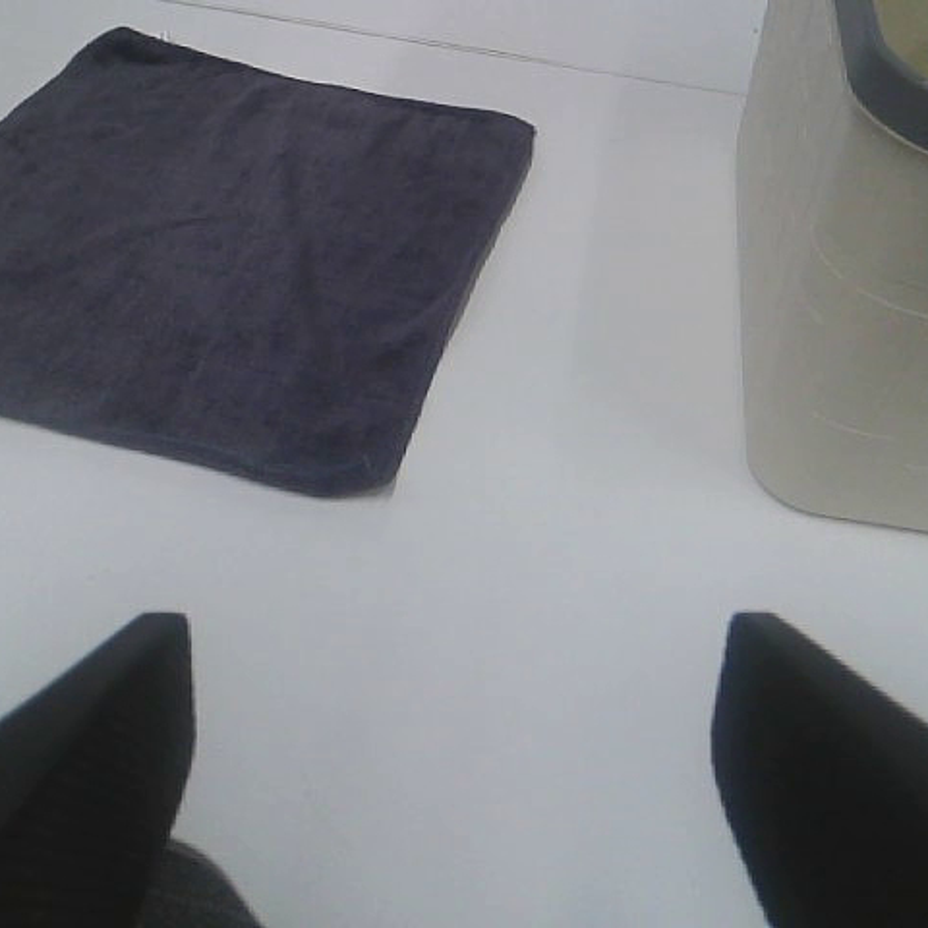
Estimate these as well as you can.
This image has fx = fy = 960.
Question: Check whether the beige bin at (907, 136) sits less than 20 cm away from the jaw tips. (yes/no)
Answer: no

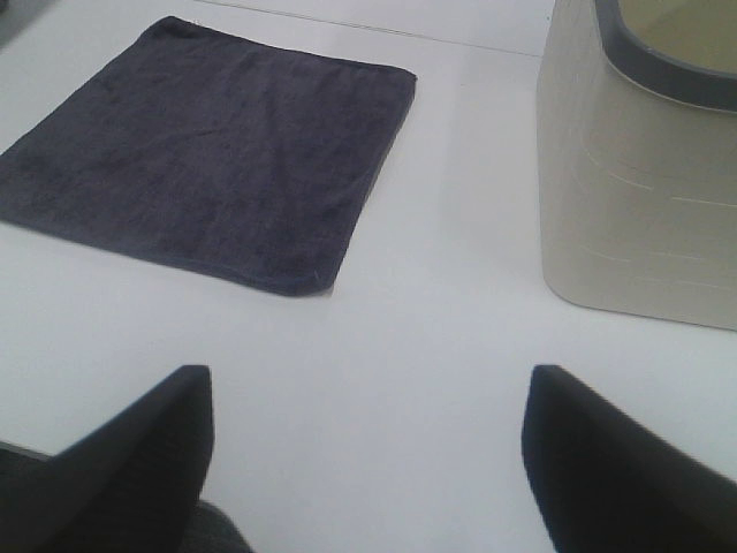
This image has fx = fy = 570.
Question: Check whether the beige bin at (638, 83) sits less than 16 cm away from the jaw tips. (yes/no)
Answer: no

